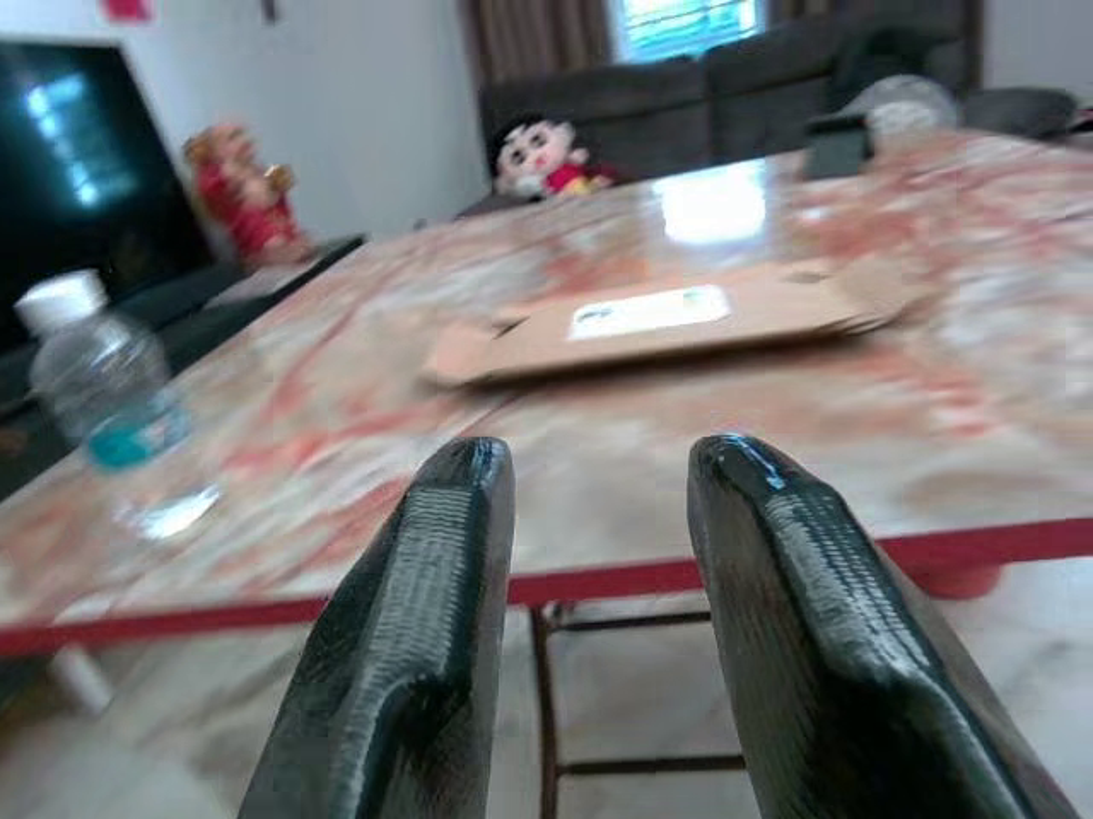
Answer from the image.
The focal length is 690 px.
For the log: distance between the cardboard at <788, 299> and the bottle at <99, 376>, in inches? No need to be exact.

15 in

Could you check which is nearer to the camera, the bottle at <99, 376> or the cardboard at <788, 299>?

the bottle

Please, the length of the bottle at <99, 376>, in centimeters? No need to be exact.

14 cm

